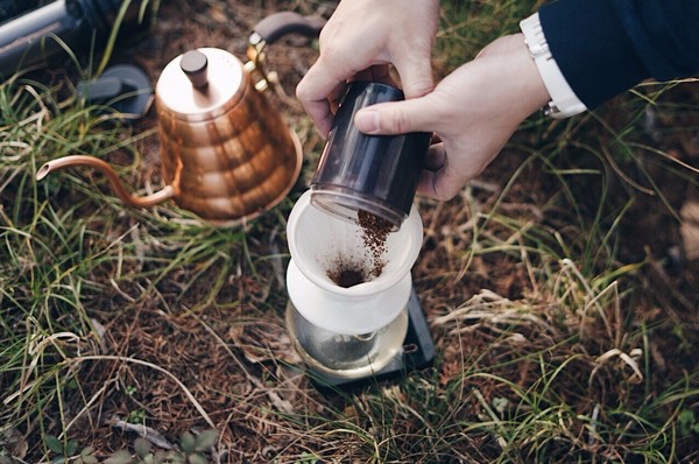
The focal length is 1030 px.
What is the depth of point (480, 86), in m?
0.775
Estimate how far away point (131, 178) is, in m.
1.055
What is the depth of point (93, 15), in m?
1.062
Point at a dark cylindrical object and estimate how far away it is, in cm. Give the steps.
Position in the image: (368, 162)
Opposite edges: (354, 220), (373, 83)
Size in pixels = √((373 - 354)² + (220 - 83)²) = 138 px
Actual size ≈ 10.1 cm
Depth = focal length · actual size / size in pixels = 1030 · 10.1 / 138 = 75.4 cm
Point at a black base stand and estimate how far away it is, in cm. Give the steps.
Position in the image: (397, 365)
Opposite edges: (324, 392), (429, 332)
Size in pixels = √((429 - 324)² + (392 - 332)²) = 121 px
Actual size ≈ 11.1 cm
Depth = focal length · actual size / size in pixels = 1030 · 11.1 / 121 = 94.5 cm
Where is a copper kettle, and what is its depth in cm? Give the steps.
Position in the image: (218, 133)
Opposite edges: (148, 205), (313, 19)
Size in pixels = √((313 - 148)² + (205 - 19)²) = 249 px
Actual size ≈ 22.4 cm
Depth = focal length · actual size / size in pixels = 1030 · 22.4 / 249 = 92.7 cm
